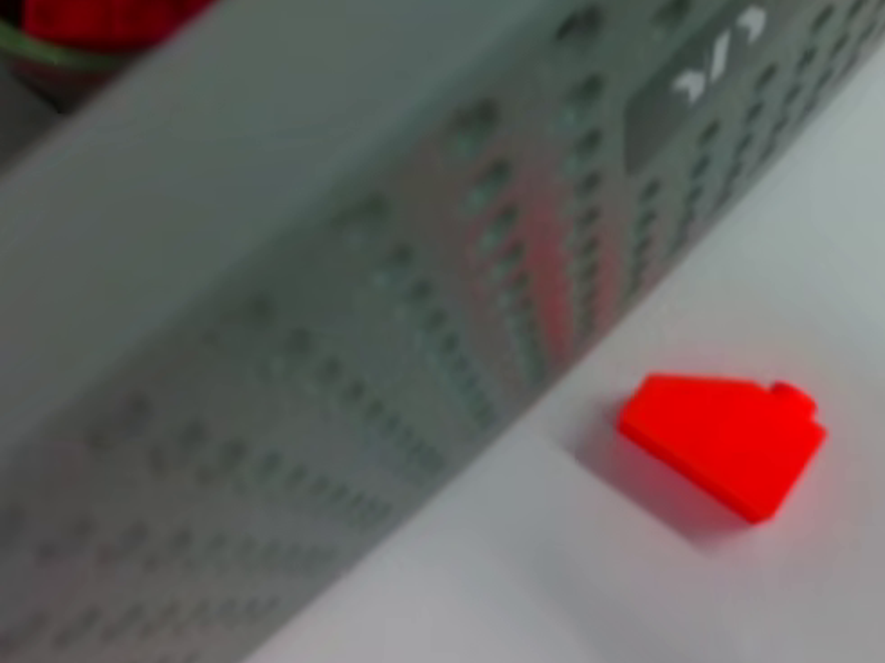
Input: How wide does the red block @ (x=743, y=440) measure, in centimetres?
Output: roughly 1.9 cm
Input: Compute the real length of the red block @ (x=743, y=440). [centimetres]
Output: roughly 3.0 cm
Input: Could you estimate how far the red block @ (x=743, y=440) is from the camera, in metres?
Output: roughly 0.190 m
